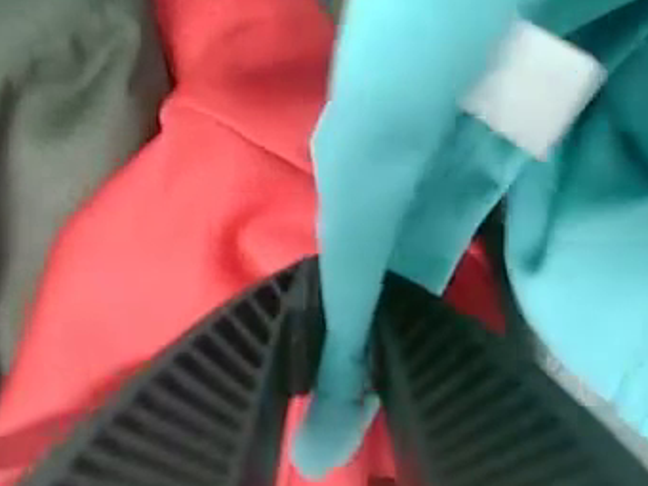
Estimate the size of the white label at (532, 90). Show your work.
Physical size ≈ 1.3 cm
Edge pixels: (502, 136), (565, 43)
Apparent size = √((565 - 502)² + (136 - 43)²) = 112 px
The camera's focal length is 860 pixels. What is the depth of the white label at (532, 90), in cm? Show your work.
Depth = focal length × physical size / apparent size = 860 × 1.3 / 112 = 10.0 cm
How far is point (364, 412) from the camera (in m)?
0.13
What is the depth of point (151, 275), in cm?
17.4
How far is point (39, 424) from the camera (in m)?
0.19
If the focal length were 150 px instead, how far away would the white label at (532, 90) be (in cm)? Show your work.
Depth = focal length × physical size / apparent size = 150 × 1.3 / 112 = 1.7 cm
